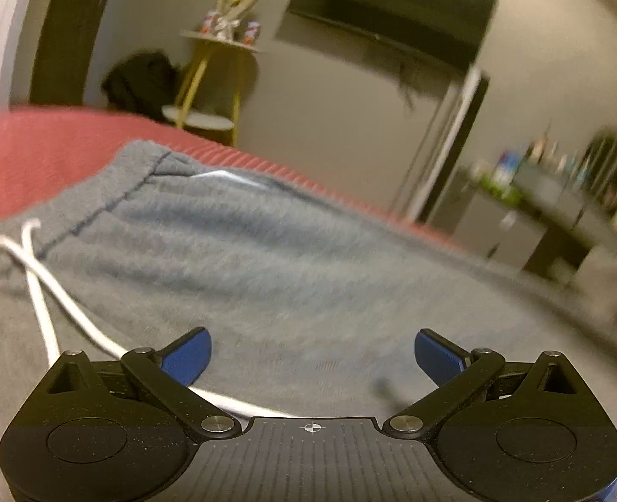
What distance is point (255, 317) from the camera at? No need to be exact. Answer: Approx. 0.16 metres
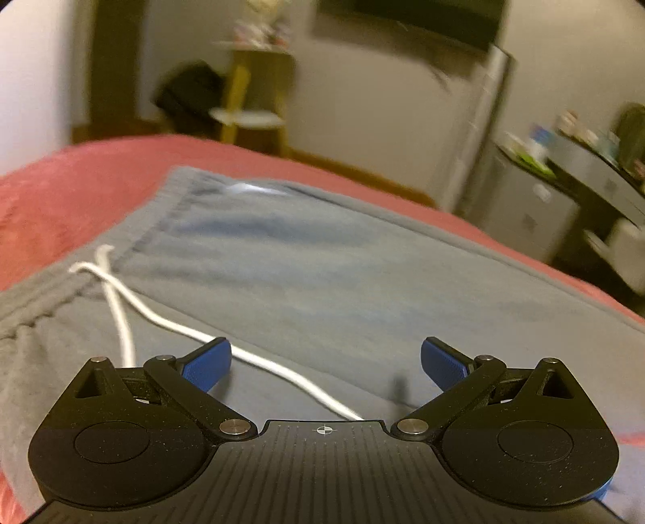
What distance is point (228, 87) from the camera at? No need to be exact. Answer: Approx. 1.46 metres
